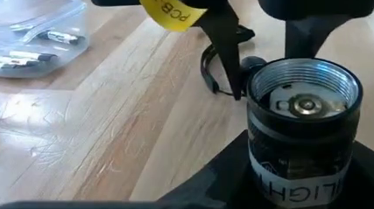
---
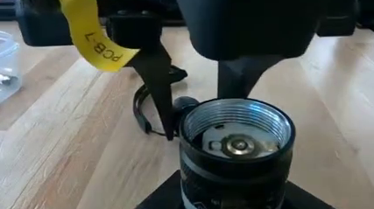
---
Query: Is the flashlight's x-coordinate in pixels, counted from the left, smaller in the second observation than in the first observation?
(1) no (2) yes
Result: (2) yes
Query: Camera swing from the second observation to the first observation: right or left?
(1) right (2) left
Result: (2) left
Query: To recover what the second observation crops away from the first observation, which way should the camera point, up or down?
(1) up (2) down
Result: (2) down
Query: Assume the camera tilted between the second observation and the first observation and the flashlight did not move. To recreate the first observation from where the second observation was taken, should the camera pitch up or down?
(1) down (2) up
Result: (1) down
